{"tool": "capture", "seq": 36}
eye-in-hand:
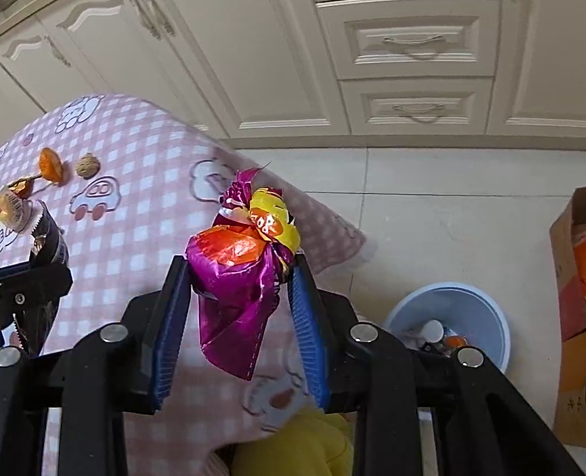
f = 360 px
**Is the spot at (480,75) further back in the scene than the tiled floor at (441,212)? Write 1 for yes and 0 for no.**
0

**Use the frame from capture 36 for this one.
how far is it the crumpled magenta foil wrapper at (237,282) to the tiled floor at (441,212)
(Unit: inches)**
37

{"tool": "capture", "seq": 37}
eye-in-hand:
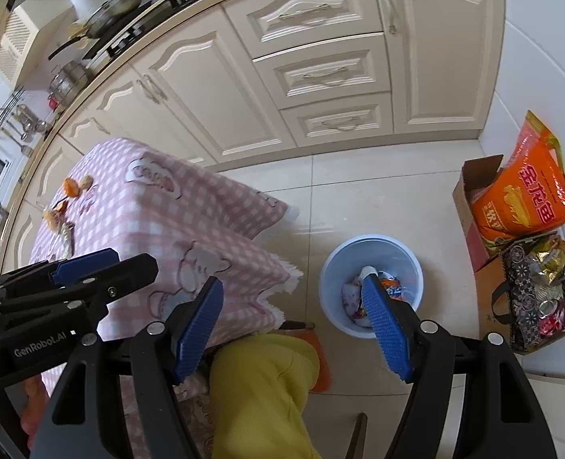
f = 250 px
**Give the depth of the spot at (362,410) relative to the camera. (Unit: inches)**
24

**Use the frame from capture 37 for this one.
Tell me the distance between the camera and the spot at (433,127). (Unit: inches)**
30

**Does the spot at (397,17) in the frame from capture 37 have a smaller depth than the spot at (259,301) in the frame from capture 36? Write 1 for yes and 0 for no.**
0

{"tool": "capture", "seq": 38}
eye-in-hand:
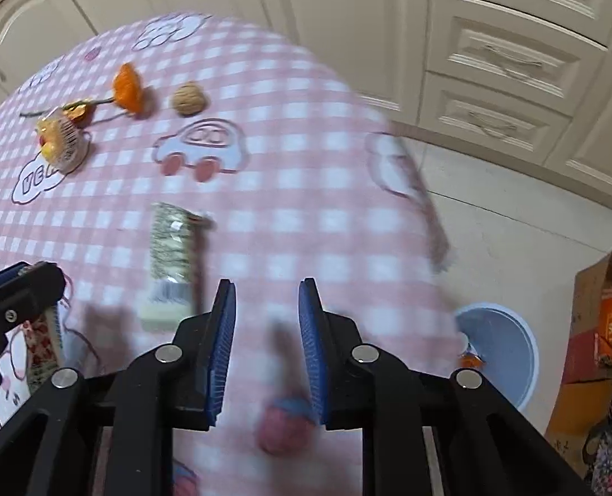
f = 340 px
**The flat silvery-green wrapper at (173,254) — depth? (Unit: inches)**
7

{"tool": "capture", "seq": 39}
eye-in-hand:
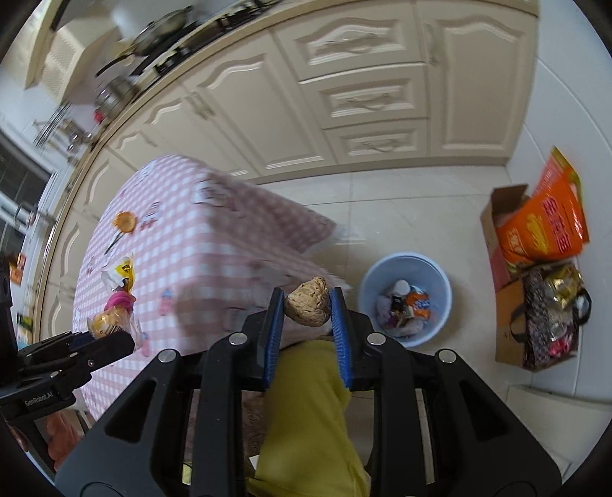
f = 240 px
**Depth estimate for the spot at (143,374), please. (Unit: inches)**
2

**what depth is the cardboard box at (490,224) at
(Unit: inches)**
24

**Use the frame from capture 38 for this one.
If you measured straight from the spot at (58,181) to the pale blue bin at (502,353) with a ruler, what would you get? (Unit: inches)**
31

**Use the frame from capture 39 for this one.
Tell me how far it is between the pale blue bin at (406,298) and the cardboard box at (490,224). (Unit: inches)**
15

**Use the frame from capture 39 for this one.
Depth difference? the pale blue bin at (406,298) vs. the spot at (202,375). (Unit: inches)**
26

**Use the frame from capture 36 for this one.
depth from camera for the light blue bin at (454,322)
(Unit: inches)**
29

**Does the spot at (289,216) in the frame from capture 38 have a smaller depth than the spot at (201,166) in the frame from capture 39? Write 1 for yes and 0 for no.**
1

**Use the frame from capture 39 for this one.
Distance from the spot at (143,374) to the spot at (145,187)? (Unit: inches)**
16

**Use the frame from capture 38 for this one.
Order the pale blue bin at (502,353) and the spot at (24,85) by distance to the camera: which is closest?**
spot at (24,85)

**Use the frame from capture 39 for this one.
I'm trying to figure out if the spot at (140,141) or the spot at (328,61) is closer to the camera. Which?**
spot at (328,61)

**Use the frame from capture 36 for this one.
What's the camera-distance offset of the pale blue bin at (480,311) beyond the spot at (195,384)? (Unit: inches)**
17

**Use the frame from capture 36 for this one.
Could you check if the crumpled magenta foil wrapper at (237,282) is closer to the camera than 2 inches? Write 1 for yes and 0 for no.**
0

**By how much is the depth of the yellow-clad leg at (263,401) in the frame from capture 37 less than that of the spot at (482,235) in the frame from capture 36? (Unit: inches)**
23

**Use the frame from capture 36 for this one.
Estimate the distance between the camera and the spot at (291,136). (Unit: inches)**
43

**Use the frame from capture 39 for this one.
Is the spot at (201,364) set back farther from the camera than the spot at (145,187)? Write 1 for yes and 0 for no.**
0

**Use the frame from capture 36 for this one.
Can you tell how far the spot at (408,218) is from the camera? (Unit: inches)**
38

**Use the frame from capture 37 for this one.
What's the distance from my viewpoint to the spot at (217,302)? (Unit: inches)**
4

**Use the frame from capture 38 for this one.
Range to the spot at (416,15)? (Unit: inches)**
23

